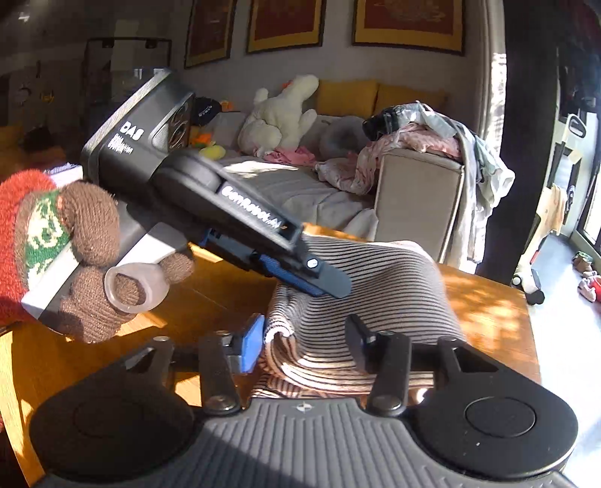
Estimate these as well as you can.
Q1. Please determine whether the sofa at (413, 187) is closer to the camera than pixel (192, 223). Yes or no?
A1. no

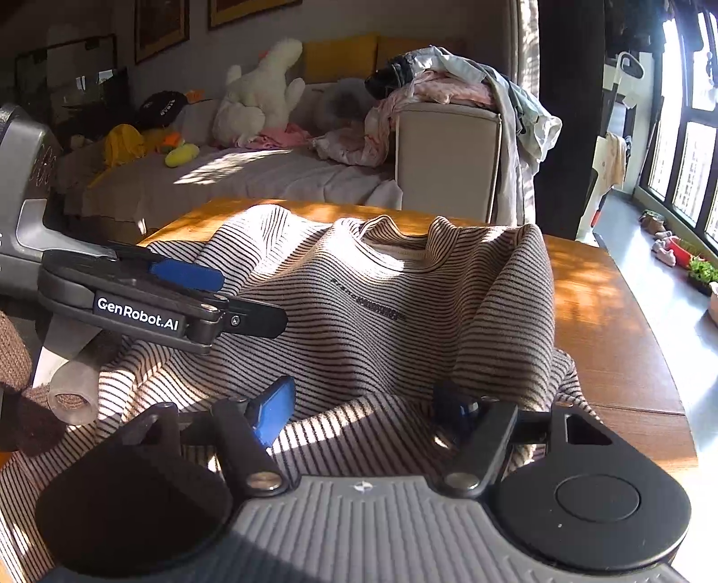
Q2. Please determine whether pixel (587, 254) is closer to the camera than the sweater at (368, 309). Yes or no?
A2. no

